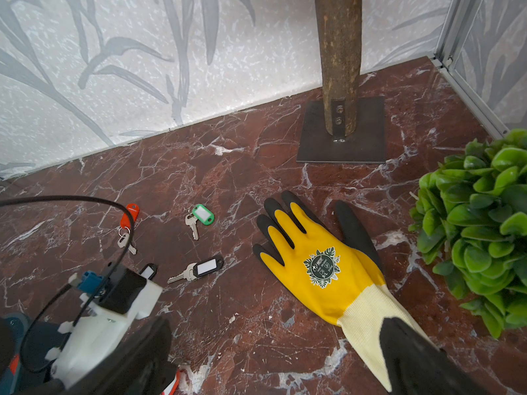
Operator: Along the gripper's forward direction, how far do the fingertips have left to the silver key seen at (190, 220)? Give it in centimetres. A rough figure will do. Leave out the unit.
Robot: 27
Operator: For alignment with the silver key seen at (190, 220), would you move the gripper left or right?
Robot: left
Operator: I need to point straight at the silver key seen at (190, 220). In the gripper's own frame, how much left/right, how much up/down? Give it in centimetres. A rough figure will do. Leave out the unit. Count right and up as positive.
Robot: -15, -12
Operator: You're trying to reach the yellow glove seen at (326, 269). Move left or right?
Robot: right
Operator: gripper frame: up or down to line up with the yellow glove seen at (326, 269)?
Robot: down
